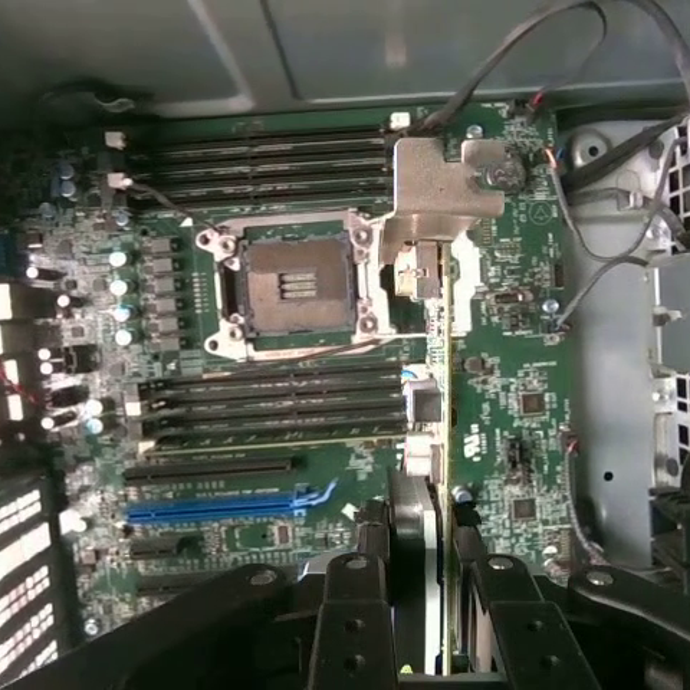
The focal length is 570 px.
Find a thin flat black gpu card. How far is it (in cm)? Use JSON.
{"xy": [426, 502], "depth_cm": 14.2}
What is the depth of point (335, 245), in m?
0.30
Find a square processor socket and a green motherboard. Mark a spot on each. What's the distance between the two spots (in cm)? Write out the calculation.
Square processor socket: at (282, 281), depth ≈ 30.1 cm
Green motherboard: at (506, 387), depth ≈ 30.8 cm
Difference in the image plane ≈ 13.3 cm
Depth difference = 30.8 − 30.1 = 0.7 cm
Total distance = √(difference in the image plane² + depth difference²) = √(13.3² + 0.7²) = 13.3 cm
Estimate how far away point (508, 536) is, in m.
0.31
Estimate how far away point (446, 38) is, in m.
0.23
